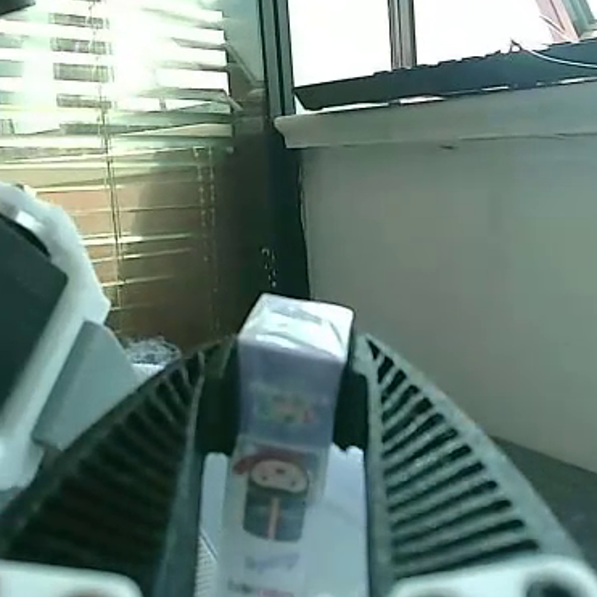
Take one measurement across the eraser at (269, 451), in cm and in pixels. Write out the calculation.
Physical size ≈ 1.6 cm
Endpoints: (234, 447), (327, 460)
Size in the image = √((327 - 234)² + (460 - 447)²) = 94 px
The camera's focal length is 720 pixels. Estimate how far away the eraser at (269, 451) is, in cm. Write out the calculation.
Depth = focal length · physical size / size in the image = 720 · 1.6 / 94 = 12.3 cm
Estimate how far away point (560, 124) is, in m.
0.459
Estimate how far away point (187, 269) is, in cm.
72.1
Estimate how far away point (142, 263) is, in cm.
69.8
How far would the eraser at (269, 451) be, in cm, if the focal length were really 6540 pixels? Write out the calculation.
Depth = focal length · physical size / size in the image = 6540 · 1.6 / 94 = 111.3 cm
